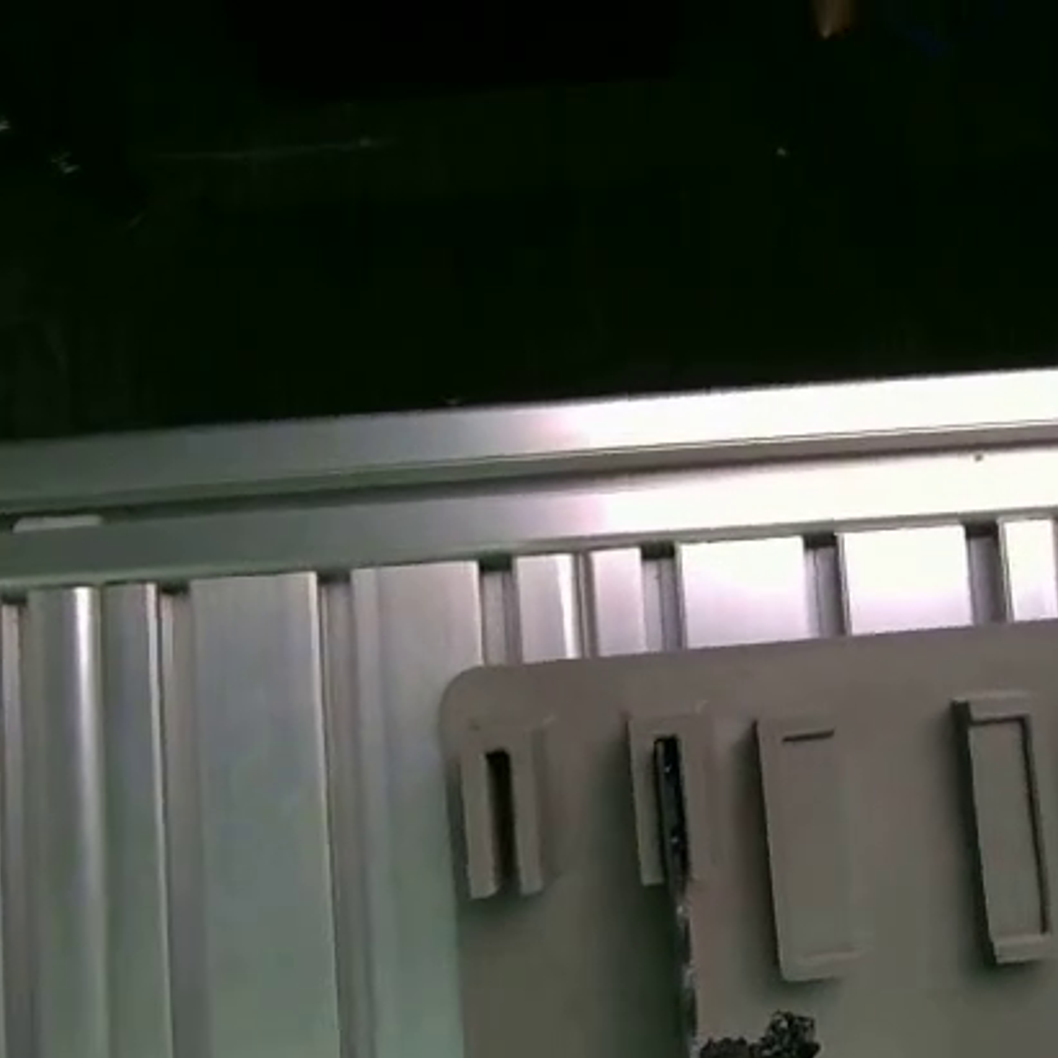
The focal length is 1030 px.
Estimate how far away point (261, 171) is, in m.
1.027
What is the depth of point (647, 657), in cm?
24.1
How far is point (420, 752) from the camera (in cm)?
24.3
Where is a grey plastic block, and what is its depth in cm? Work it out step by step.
Pixel: (1005, 745)
Edge pixels: (998, 693), (1028, 962)
Size in the image = √((1028 - 998)² + (962 - 693)²) = 271 px
Actual size ≈ 6.0 cm
Distance from the camera = focal length · actual size / size in the image = 1030 · 6.0 / 271 = 22.8 cm
